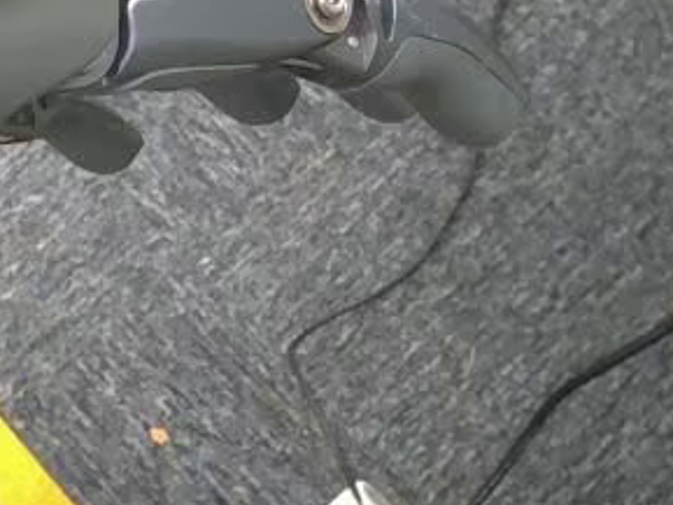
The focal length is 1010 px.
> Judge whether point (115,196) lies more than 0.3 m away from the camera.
Yes
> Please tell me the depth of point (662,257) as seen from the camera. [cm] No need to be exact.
The camera is 51 cm from point (662,257).
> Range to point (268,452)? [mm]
Roughly 476 mm from the viewpoint.
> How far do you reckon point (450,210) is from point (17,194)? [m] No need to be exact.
approx 0.22 m
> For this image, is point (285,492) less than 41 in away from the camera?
Yes
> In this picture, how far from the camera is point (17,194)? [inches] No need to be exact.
It's 20 in away.
